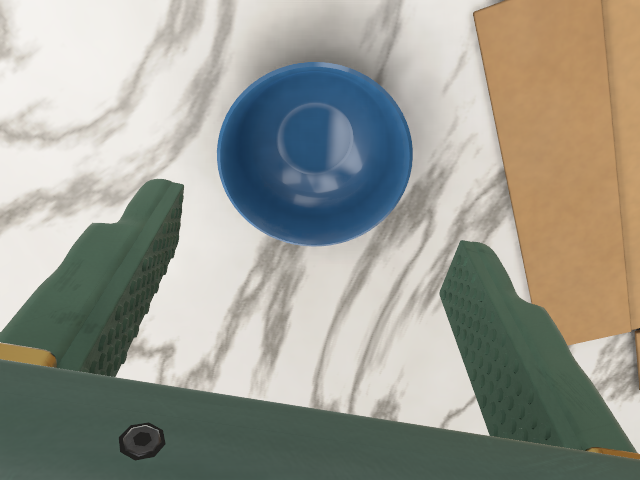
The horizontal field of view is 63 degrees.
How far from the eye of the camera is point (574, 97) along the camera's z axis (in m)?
0.233

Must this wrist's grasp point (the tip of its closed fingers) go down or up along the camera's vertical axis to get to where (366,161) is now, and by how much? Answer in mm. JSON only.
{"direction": "up", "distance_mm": 37}

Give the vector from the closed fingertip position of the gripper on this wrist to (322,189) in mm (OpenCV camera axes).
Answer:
(1, -24, 96)

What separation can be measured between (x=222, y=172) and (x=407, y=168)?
76mm

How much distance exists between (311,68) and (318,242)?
7.5cm

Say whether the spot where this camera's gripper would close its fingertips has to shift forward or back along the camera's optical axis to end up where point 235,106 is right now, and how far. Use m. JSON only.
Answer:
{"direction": "forward", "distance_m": 0.048}

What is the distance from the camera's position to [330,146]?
24.1 centimetres

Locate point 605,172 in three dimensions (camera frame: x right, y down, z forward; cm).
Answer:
(13.7, -3.2, 25.0)

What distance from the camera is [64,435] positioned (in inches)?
2.16

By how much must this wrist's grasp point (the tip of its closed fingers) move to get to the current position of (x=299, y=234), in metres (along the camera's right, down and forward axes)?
(-0.009, -0.003, 0.082)

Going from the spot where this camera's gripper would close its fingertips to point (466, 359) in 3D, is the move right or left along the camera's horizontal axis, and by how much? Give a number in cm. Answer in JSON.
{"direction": "right", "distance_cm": 3.7}

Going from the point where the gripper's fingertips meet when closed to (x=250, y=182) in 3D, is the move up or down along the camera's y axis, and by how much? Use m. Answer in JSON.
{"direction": "up", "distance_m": 0.026}

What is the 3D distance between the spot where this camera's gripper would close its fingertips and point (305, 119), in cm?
9.9

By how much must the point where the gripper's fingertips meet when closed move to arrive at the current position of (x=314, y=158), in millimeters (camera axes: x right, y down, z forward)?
(-2, -39, 91)

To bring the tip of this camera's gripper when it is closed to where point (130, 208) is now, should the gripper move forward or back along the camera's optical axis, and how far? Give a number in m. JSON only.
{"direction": "back", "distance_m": 0.027}

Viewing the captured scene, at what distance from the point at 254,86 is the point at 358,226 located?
7.5 centimetres

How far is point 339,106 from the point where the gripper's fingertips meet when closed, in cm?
9.9

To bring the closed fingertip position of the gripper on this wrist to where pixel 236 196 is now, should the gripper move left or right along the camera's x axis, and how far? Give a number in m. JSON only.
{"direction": "left", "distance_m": 0.035}

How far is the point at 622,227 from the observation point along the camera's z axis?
268 millimetres

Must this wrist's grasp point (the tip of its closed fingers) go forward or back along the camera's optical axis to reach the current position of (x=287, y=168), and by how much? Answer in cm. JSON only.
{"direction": "forward", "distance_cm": 9.3}
